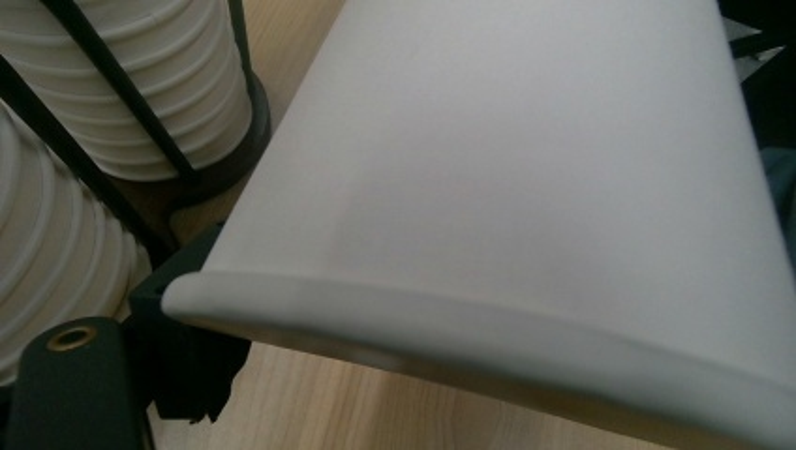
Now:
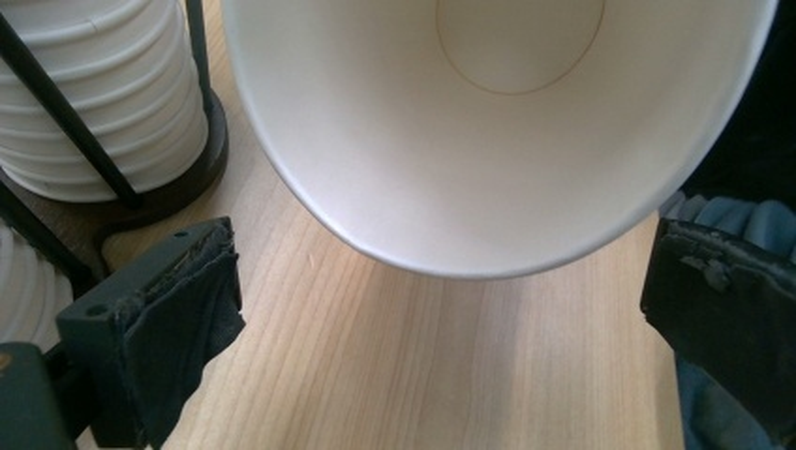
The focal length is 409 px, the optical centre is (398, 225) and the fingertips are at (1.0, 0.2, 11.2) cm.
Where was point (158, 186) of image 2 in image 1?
[212, 163]
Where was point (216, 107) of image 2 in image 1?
[258, 88]
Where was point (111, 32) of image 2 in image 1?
[168, 23]
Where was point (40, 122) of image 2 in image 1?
[115, 110]
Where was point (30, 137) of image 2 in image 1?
[107, 124]
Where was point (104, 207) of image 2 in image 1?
[168, 184]
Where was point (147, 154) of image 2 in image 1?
[201, 134]
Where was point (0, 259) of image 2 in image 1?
[97, 228]
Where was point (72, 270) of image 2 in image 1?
[148, 240]
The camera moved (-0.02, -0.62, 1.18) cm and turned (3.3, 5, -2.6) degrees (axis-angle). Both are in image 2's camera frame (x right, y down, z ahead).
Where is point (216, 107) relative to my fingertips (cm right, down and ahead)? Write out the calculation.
Match in image 1: (258, 88)
Lens distortion: small, but the parallax is too slight for a reliable depth
Depth ≈ 21.8 cm
Right of the camera = (x - centre x) * depth / focal length = (216 - 398) * 21.8 / 409 = -9.7 cm
Down from the camera = (y - centre y) * depth / focal length = (107 - 225) * 21.8 / 409 = -6.3 cm
From the fingertips = (right, down, depth) - fingertips = (-9.7, -6.3, 21.8) - (1.0, 0.2, 11.2) = (-10.7, -6.5, 10.6) cm
Between the fingers? no
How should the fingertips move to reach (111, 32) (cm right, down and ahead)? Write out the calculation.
Match in image 1: (168, 23)
Lens distortion: small
Without the rotation = (168, 23) rotated by (-3.3, -5, 2.6) degrees = (135, 31)
Parallax in x = 135 - 111 = 24 px
Pixels from centre = 135 - 398 = -263 px
Depth = (focal length * move right - pixels from centre * move ahead) / parallax = (409 * (-0.02) - (-263) * 1.18) / 24 = (-8.18 - (-310.34)) / 24 = 302.16 / 24 = 12.6 cm
Right of the camera = (x - centre x) * depth / focal length = (111 - 398) * 12.6 / 409 = -8.8 cm
Down from the camera = (y - centre y) * depth / focal length = (32 - 225) * 12.6 / 409 = -5.9 cm
From the fingertips = (right, down, depth) - fingertips = (-8.8, -5.9, 12.6) - (1.0, 0.2, 11.2) = (-9.8, -6.1, 1.4) cm
Between the fingers? no
